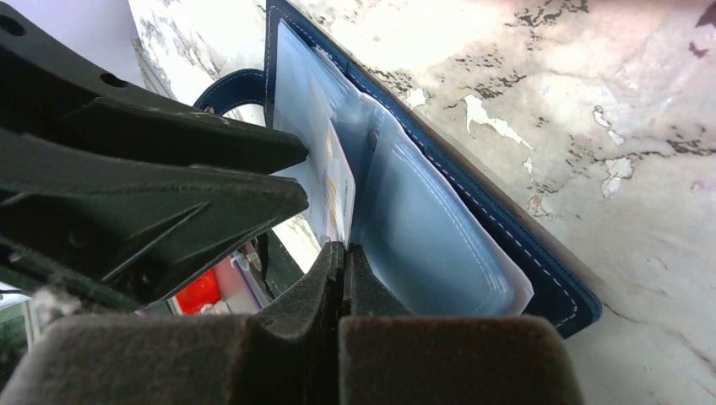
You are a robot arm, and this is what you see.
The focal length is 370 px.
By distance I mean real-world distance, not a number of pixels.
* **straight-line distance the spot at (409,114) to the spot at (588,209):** 5.6 centimetres
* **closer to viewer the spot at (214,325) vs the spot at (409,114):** The spot at (214,325)
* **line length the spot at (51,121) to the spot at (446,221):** 15.1 centimetres
